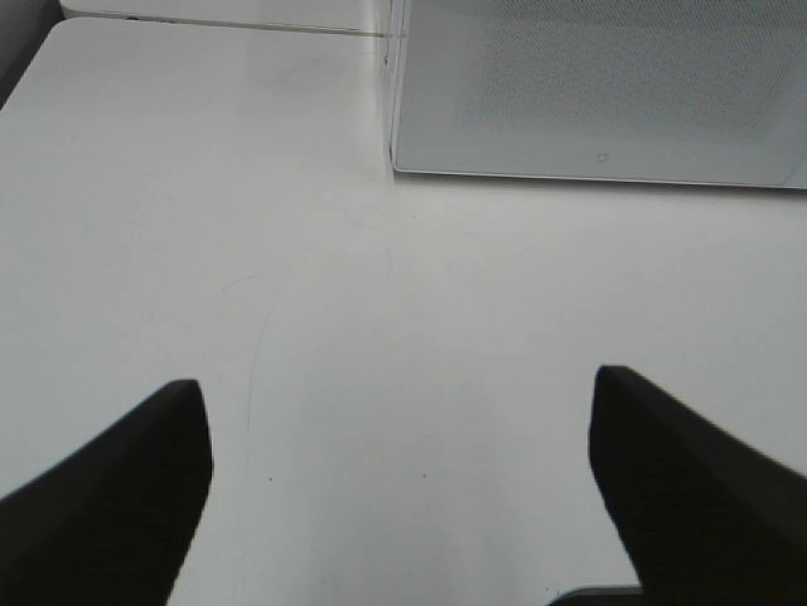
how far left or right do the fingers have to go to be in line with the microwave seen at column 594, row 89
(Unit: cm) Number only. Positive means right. +14.9
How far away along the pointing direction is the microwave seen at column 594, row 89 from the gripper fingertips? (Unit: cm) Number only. 38.0
